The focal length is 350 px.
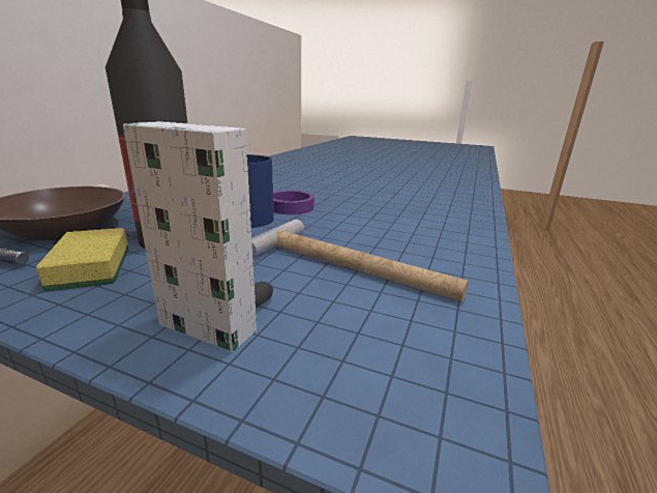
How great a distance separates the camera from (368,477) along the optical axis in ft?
0.695

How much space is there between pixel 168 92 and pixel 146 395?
1.162ft

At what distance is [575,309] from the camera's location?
73.39 inches

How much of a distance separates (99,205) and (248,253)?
46.2 centimetres

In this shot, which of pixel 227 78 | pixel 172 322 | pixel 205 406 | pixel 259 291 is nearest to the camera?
pixel 205 406

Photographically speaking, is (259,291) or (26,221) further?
(26,221)

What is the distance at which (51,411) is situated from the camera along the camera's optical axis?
105.1 cm

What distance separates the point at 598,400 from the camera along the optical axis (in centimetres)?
129.3

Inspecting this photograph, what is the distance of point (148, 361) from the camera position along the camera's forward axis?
0.296 metres

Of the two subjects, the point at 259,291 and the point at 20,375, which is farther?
the point at 20,375

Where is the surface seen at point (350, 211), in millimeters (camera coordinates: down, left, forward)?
(-68, -43, 701)

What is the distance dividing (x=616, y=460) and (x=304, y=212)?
4.023 feet

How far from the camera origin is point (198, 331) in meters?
0.320

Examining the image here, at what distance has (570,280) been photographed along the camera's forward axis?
217.0 cm

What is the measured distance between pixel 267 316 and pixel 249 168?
284mm

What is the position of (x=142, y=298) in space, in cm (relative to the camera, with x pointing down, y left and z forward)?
(5.7, 20.2, 38.5)

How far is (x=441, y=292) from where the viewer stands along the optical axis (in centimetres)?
40.0
